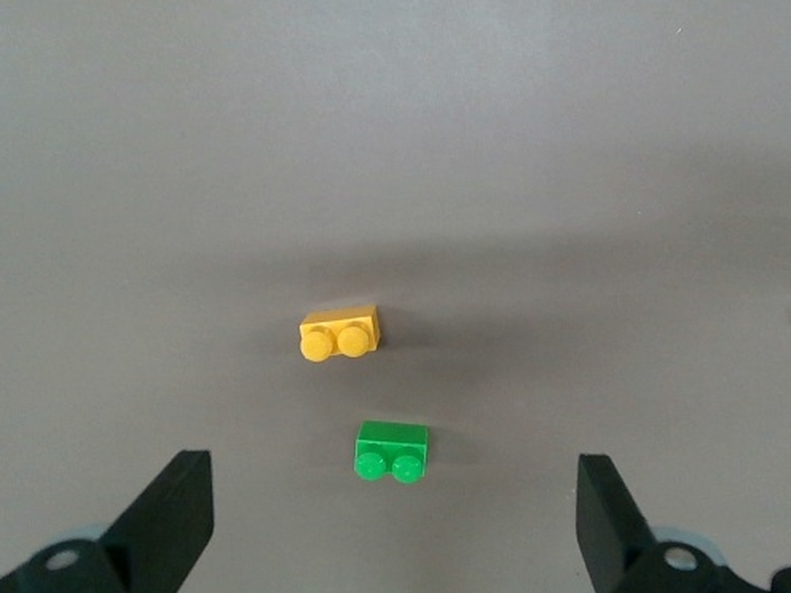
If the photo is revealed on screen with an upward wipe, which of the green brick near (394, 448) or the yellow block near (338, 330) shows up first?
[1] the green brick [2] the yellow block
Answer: 1
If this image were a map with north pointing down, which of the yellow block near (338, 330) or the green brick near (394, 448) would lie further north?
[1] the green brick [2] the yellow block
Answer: 1
